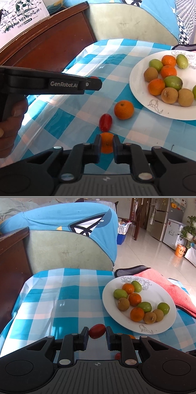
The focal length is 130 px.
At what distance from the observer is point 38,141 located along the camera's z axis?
0.25 metres

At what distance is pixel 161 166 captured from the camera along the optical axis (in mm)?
61

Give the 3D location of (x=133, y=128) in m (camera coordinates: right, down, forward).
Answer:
(0.054, 0.047, 0.194)

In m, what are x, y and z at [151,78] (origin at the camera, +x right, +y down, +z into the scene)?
(0.100, -0.039, 0.235)

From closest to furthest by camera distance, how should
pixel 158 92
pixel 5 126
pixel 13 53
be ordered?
pixel 5 126, pixel 158 92, pixel 13 53

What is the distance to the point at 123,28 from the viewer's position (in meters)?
0.40

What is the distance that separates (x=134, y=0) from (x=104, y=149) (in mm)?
388

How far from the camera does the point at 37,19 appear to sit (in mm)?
345

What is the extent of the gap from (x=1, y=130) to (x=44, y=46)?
316 mm

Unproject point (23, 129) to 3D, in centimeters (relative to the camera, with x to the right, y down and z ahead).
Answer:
(-19.0, 7.7, 29.2)

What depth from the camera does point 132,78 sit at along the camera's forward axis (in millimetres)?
258

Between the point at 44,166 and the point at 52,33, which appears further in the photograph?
the point at 52,33

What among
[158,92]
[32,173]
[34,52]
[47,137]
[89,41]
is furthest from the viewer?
[89,41]

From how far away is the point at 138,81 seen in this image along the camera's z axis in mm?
248

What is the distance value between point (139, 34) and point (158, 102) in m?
0.28

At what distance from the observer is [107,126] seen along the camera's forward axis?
0.20 metres

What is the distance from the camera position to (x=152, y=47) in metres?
0.35

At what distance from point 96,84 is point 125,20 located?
12.52 inches

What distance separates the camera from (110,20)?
404 mm

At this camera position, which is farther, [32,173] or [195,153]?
[195,153]

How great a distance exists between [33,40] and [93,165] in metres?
0.34

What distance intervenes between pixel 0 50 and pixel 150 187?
16.82 inches
